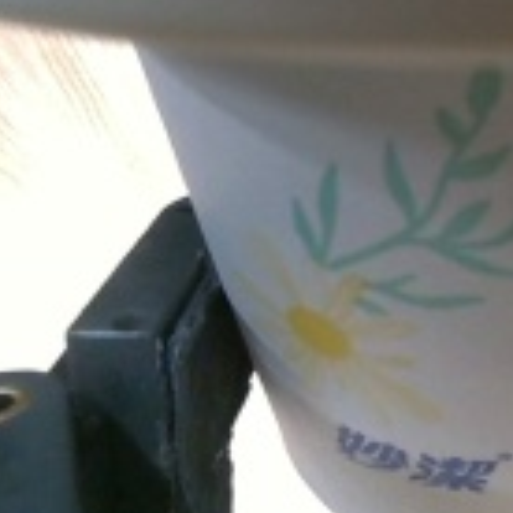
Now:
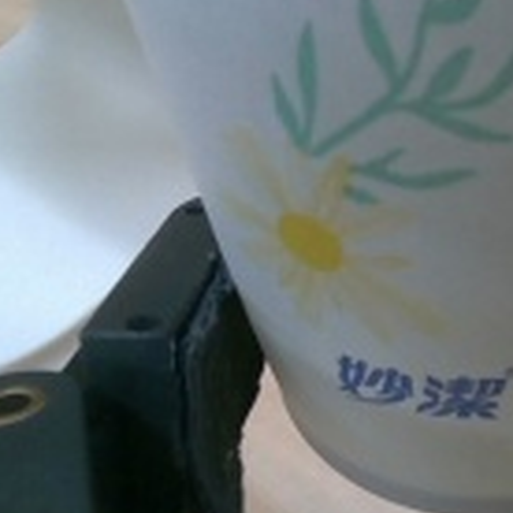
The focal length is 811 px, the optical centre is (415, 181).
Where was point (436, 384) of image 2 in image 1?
moved
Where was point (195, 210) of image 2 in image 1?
on the gripper
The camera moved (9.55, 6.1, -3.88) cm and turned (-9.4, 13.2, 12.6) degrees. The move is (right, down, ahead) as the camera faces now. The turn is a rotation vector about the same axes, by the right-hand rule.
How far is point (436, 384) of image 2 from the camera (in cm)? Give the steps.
Match in image 1: it moved, so can't triangulate
Depth by eye ≈ 6.9 cm
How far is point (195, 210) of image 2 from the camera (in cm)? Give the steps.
Match in image 1: it moves with the camera, so can't triangulate
Depth by eye ≈ 9.4 cm
